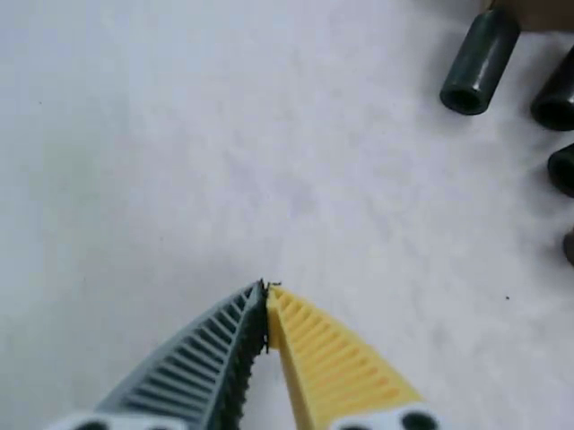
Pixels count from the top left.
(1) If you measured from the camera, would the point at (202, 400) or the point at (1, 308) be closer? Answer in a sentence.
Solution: Between the point at (202, 400) and the point at (1, 308), the one closer to the camera is the point at (202, 400).
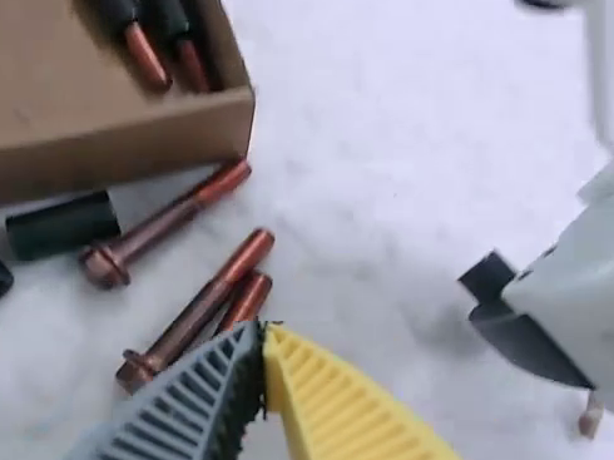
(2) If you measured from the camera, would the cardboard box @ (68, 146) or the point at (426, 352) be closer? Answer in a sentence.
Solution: Between the cardboard box @ (68, 146) and the point at (426, 352), the one closer to the camera is the cardboard box @ (68, 146).
